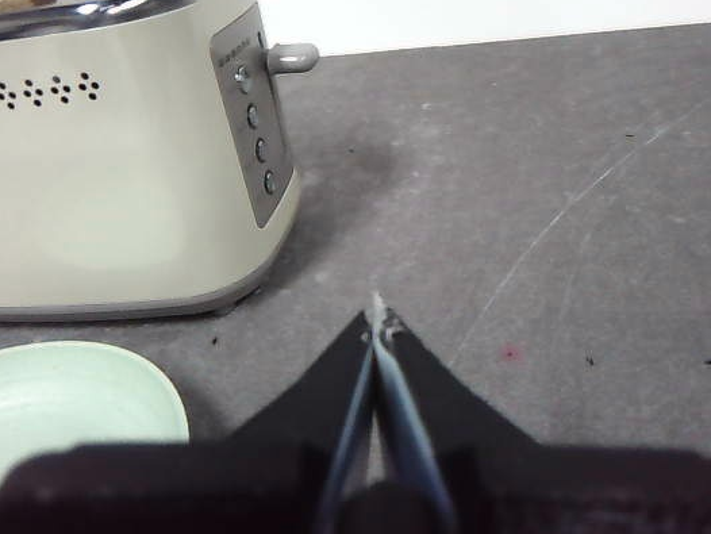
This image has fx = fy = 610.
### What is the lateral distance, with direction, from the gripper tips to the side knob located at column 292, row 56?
4.9 cm to the left

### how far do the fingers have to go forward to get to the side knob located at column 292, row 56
~24.9 cm

